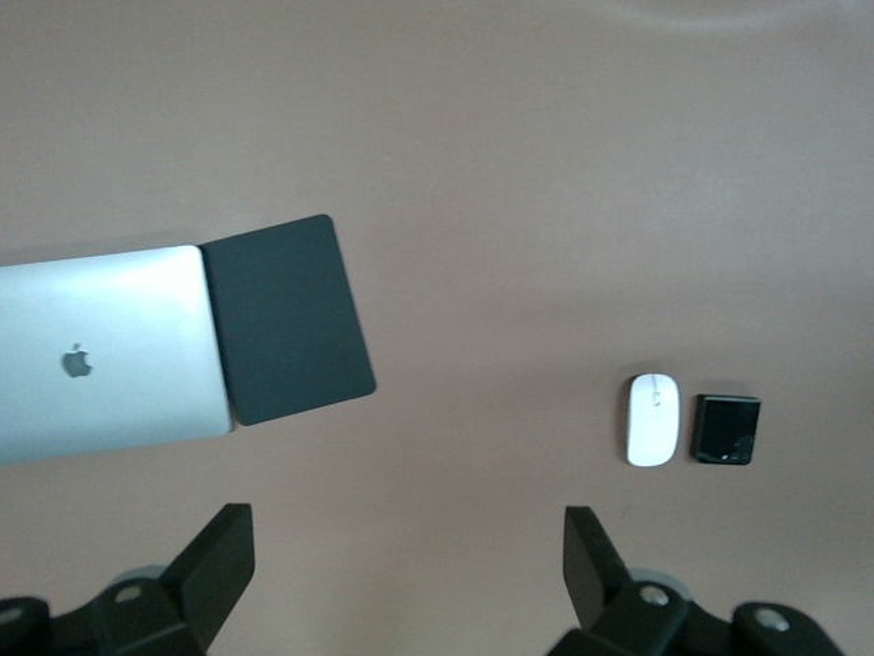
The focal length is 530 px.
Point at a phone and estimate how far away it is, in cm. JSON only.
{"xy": [727, 431], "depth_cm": 63.0}
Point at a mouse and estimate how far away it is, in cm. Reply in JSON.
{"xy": [654, 417], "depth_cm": 61.3}
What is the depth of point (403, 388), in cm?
60.9
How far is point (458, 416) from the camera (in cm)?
61.8
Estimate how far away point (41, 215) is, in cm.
55.6
